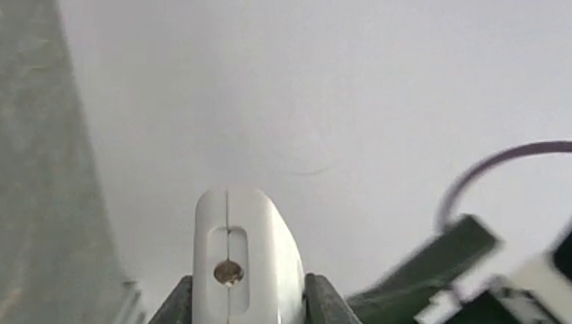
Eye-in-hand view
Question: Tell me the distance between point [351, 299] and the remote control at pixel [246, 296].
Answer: 13.9 centimetres

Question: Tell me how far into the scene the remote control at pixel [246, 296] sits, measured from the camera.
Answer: 11.0 centimetres

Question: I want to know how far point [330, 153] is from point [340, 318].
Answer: 63.8 centimetres

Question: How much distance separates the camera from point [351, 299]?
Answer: 24.1 centimetres

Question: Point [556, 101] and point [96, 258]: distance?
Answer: 53.7 centimetres

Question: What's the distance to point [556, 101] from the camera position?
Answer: 73.5 centimetres

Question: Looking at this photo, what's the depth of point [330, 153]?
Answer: 74.6 centimetres

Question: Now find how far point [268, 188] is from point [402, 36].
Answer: 22.8 centimetres

